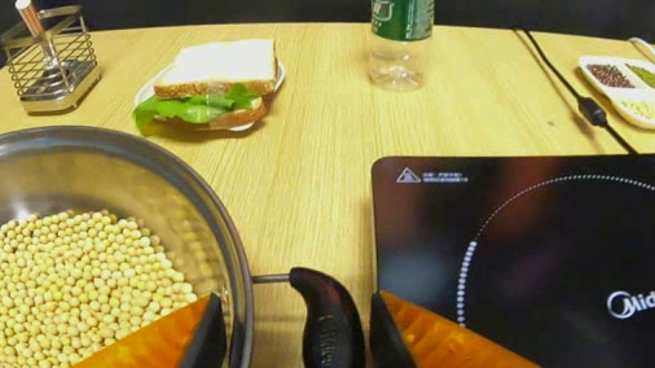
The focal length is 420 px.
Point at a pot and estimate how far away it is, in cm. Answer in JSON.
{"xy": [39, 170], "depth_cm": 24.2}
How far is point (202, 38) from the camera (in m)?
0.575
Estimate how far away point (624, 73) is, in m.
0.387
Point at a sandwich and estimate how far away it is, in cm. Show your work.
Position in the image: (212, 90)
Opposite edges: (153, 86), (275, 83)
Size in the image = sqrt((275 - 153)**2 + (86 - 83)**2) = 122 px
Real size ~ 12.0 cm
Depth = focal length * real size / size in the image = 420 * 12.0 / 122 = 41.3 cm
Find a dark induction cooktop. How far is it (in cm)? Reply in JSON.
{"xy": [585, 258], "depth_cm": 16.8}
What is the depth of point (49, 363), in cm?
15.5
